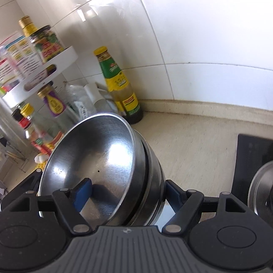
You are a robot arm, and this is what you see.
How broad is the yellow-capped sauce bottle at (x=119, y=83)? Use cm. No need to be exact. Tell me briefly.
About 7 cm, judging by the image.

Is it the white shelf at (x=39, y=77) or the yellow-capped sauce bottle at (x=119, y=83) that's closer to the camera? Answer in a sentence.
The white shelf is nearer the lens.

So how far away from us is the beige counter at (x=195, y=142) in this picture? Use cm. No need to be exact. Tell me briefly.
Somewhere near 39 cm.

If you measured straight from the white shelf at (x=39, y=77) to the beige counter at (x=195, y=142) with a ruler, what would you get? Use cm. No need to be exact. Tell me briefly.
Around 41 cm, point to point.

